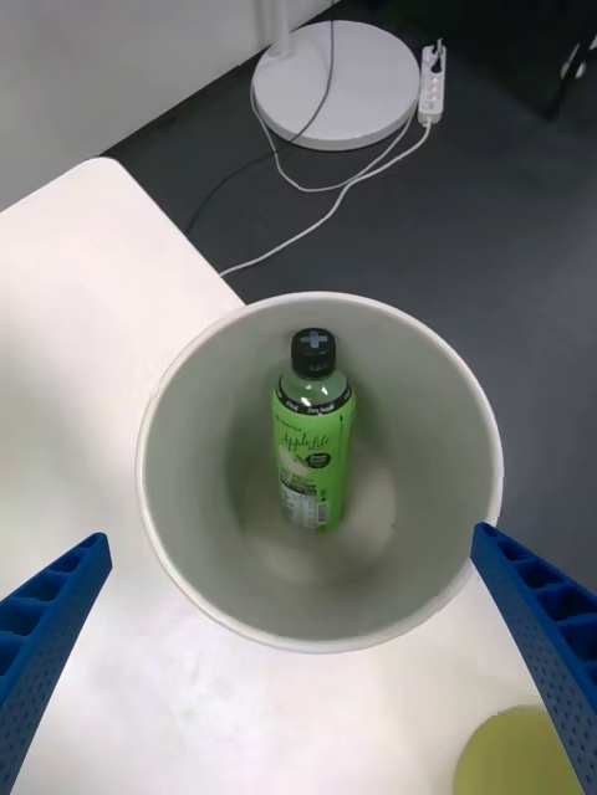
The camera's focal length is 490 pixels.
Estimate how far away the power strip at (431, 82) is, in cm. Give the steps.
Physical span: about 7.9 cm
Endpoints: (421, 82), (444, 84)
Apparent span = sqrt((444 - 421)^2 + (84 - 82)^2) = 23 px
Distance from the camera = focal length * physical span / apparent span = 490 * 7.9 / 23 = 168.3 cm
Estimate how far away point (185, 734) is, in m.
0.431
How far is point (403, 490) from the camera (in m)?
0.455
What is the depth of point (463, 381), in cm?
29.1
